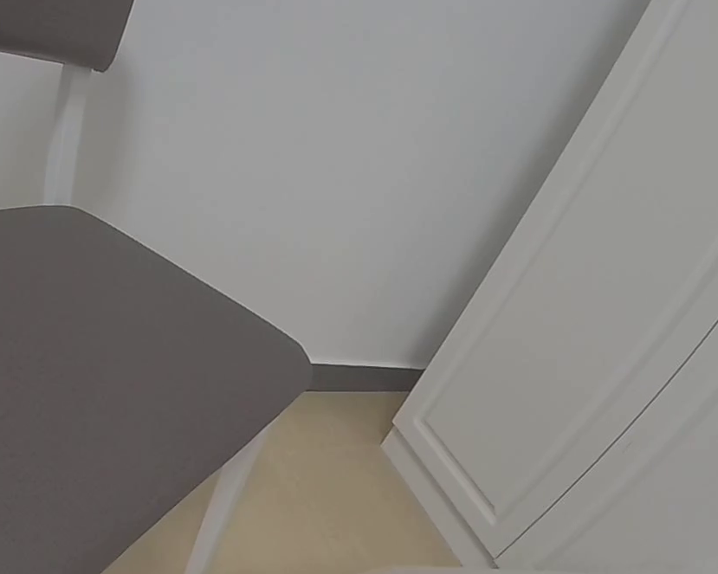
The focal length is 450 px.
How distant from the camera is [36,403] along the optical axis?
22.8 centimetres

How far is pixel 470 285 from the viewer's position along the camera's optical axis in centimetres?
125.0

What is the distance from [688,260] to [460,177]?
1.725 ft

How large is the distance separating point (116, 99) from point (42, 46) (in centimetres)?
23.5

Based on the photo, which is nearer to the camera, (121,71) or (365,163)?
(121,71)

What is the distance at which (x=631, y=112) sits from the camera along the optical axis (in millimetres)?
710

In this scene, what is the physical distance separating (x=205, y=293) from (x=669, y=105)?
77.3 centimetres

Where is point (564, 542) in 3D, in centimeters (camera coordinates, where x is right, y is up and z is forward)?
(36.9, -43.0, 65.7)

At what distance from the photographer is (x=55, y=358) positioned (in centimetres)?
26.7

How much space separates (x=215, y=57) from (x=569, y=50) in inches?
30.41

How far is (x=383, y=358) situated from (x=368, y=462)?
12.85 inches

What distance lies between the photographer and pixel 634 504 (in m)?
0.59

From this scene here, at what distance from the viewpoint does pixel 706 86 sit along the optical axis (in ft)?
2.01

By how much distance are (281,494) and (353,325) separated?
1.511 feet

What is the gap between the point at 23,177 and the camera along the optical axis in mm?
561

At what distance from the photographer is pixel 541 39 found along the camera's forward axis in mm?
900

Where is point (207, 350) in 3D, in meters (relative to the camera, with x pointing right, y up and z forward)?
(-0.125, -0.049, 0.357)

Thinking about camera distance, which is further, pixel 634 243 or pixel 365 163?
pixel 365 163

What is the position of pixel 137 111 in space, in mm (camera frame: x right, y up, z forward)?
(-320, 272, 620)

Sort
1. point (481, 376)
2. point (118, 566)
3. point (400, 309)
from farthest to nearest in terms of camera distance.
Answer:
point (400, 309)
point (481, 376)
point (118, 566)

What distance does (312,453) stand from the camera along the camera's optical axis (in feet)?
3.04

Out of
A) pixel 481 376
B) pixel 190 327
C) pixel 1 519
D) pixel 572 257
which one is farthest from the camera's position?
pixel 481 376

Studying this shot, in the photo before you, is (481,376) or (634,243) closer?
(634,243)
